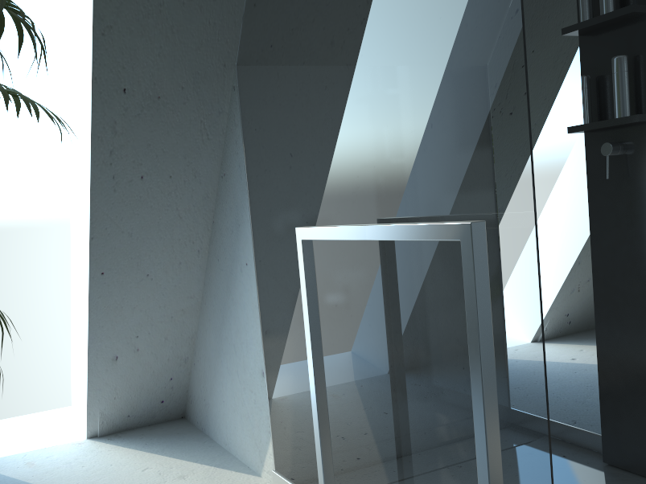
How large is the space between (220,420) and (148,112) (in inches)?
48.5

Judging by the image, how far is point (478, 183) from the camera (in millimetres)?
1297

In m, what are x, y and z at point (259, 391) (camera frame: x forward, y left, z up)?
(2.35, 0.21, -0.50)

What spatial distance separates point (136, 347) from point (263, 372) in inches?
29.2

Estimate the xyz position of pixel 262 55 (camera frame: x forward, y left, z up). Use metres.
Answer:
(2.05, 0.17, 0.53)

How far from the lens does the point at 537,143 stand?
8.27ft

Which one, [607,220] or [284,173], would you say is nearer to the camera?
[284,173]

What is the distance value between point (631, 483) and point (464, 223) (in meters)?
1.45

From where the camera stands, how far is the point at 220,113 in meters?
2.32

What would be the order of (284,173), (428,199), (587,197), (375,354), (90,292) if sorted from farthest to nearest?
(90,292)
(587,197)
(284,173)
(375,354)
(428,199)

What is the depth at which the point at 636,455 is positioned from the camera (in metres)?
2.21

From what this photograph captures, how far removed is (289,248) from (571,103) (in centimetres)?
108

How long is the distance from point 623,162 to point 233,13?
48.5 inches

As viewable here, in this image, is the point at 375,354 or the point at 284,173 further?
the point at 284,173

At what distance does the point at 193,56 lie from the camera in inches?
84.8

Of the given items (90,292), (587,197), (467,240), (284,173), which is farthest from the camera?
(90,292)

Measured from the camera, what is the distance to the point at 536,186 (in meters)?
2.54

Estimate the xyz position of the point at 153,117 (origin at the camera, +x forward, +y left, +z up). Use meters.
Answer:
(2.22, 0.53, 0.39)

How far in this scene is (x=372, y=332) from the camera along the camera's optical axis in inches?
65.7

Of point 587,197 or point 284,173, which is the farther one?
point 587,197

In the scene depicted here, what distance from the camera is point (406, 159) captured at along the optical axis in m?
1.48

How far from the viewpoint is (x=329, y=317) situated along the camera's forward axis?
6.08ft

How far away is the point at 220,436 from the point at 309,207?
4.21ft
